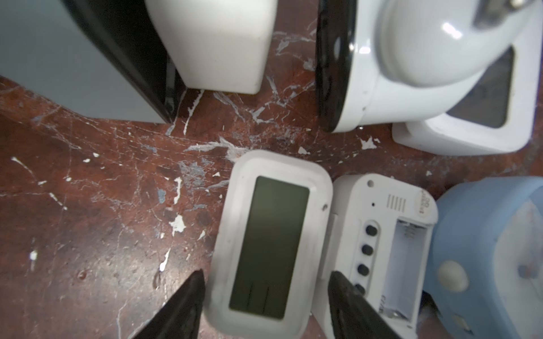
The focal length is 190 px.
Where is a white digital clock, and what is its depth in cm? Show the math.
Position in the image: (270, 240)
Endpoints: (217, 236), (320, 257)
Size in pixels = sqrt((320 - 217)^2 + (257 - 236)^2) = 105 px
True size ≈ 5.4 cm
Distance from the camera = focal length * true size / size in pixels = 190 * 5.4 / 105 = 9.8 cm
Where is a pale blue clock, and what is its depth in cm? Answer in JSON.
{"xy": [484, 249], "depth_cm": 9.2}
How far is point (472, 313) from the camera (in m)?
0.097
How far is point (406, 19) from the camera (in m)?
0.051
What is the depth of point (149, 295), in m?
0.118
